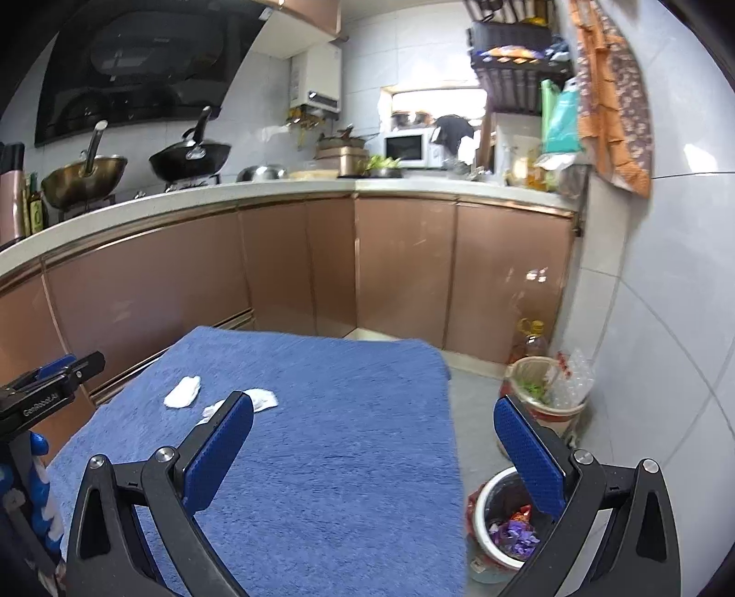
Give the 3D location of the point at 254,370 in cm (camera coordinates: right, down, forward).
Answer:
(-21.4, 10.3, 46.9)

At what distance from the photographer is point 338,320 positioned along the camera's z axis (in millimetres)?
1265

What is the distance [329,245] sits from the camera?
1.093 meters

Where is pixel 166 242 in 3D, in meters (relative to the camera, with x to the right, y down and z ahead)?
(-0.494, -0.169, 0.529)

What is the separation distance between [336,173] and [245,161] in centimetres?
50.4

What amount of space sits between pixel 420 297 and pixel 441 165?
783mm

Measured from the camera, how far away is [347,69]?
138.9cm

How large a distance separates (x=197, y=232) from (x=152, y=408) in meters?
0.449

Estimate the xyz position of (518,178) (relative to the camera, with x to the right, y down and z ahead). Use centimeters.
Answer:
(74.7, -69.7, 121.0)

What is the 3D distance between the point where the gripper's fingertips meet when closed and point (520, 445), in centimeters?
6.9

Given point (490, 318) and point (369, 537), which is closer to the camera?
point (369, 537)

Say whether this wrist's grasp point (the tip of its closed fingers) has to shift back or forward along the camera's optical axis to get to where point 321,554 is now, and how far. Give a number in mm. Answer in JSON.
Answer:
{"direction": "forward", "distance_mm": 66}

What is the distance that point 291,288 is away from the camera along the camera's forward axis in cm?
96.4

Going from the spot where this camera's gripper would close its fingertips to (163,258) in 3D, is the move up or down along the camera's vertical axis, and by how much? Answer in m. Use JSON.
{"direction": "up", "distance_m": 0.168}

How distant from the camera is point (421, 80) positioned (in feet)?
4.151

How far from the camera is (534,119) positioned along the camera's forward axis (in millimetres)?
1063

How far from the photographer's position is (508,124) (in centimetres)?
114.6

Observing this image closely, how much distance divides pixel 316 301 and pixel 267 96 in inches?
47.31

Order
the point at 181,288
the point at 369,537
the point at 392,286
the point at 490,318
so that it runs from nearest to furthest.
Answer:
the point at 369,537, the point at 181,288, the point at 490,318, the point at 392,286

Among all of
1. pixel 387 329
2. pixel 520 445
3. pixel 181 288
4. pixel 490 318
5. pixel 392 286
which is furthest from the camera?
pixel 387 329

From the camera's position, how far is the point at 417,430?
35.3 cm

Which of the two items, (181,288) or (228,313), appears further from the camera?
(228,313)

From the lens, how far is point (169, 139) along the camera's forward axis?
2.595 feet

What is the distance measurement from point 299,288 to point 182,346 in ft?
1.713

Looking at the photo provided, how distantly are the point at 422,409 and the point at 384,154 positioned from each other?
62.39 inches

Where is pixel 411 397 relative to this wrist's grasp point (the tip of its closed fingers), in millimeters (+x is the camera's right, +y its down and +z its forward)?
(56, 91, 287)

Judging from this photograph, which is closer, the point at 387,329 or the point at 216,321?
the point at 216,321
